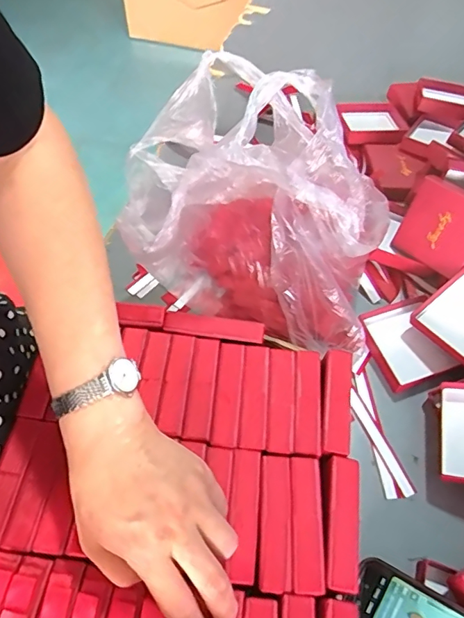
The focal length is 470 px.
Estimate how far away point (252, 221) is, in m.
0.38
